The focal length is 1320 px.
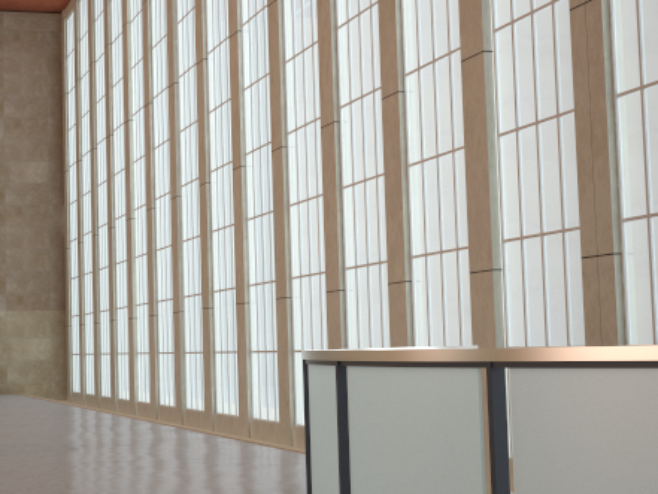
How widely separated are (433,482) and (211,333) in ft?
91.1

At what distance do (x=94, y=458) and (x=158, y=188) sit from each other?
21.4 m

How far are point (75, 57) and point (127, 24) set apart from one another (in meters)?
10.6

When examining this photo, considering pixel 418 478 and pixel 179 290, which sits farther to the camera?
pixel 179 290

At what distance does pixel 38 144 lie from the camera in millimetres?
58955

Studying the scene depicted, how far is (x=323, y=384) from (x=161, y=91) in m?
31.8

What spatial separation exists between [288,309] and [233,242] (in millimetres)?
4969

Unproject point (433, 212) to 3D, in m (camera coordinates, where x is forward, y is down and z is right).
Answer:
(23.55, -0.60, 1.81)

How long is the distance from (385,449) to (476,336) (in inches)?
481

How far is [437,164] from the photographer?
23304 millimetres

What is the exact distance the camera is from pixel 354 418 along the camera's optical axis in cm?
1031

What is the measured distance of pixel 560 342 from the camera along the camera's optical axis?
1963 cm

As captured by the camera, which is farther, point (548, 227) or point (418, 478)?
point (548, 227)

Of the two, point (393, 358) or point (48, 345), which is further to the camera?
point (48, 345)

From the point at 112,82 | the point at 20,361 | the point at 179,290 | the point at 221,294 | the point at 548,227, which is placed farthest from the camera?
the point at 20,361

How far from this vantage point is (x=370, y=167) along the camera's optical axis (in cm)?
2618

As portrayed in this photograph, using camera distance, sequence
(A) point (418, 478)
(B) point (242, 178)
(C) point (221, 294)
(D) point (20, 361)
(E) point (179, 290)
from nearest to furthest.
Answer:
1. (A) point (418, 478)
2. (B) point (242, 178)
3. (C) point (221, 294)
4. (E) point (179, 290)
5. (D) point (20, 361)

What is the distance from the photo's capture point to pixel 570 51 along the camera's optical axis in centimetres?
1935

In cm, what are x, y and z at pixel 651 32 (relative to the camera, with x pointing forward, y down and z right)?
(1753, -276, 411)

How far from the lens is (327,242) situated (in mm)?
27984

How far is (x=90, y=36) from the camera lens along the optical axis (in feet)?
174

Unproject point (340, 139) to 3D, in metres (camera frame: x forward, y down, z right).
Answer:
(27.57, -2.23, 0.23)

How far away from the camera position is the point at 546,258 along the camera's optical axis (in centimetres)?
1997
